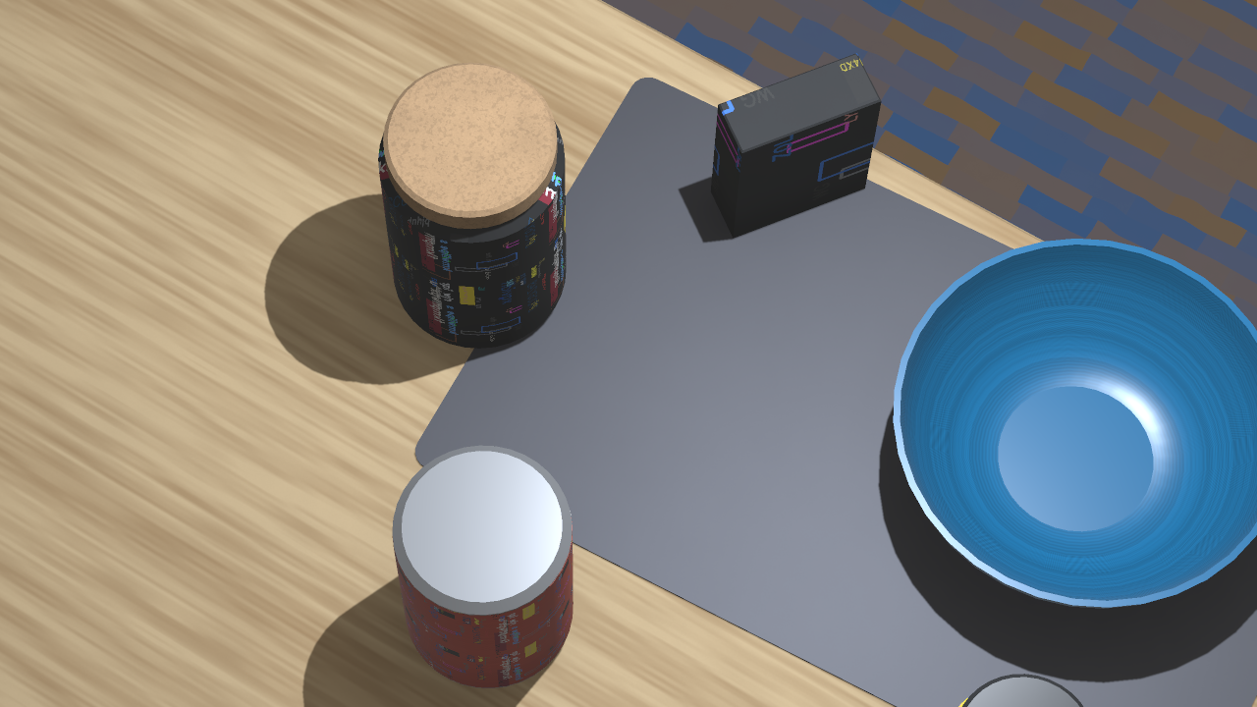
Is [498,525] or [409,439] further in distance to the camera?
[409,439]

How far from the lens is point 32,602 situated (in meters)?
1.386

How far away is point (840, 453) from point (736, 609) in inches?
3.48

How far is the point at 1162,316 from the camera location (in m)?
1.417

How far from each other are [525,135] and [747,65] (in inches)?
45.03

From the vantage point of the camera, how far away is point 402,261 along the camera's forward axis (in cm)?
138.1

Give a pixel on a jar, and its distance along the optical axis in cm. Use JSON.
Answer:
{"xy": [474, 204], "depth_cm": 131.0}

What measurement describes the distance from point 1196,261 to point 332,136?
3.531ft

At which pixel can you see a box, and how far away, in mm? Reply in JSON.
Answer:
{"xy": [793, 144], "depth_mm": 1392}

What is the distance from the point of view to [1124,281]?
1415 millimetres

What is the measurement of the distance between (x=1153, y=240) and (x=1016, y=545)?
1.044m

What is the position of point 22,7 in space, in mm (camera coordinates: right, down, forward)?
(-290, -166, 1503)

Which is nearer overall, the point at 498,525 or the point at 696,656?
the point at 498,525

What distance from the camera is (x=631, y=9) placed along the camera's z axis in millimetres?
2469

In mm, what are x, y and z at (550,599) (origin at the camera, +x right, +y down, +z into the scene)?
(-32, 102, 1298)

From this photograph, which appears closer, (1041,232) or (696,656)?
(696,656)

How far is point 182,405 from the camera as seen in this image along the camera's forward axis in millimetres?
1424

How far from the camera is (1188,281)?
1.399 metres

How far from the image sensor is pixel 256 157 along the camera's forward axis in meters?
1.473
